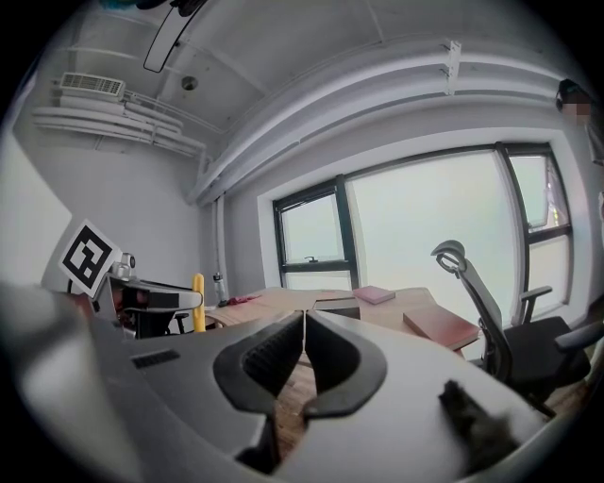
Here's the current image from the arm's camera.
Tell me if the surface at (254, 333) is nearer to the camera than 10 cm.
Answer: Yes.
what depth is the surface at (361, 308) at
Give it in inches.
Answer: That's 26.3 in.
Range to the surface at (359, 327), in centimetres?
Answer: About 7.0 cm.
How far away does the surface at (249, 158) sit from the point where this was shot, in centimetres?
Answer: It's about 117.6 cm away.
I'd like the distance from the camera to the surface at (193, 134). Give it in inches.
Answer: About 65.5 in from the camera.
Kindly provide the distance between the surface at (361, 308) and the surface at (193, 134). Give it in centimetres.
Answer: 314.9 cm
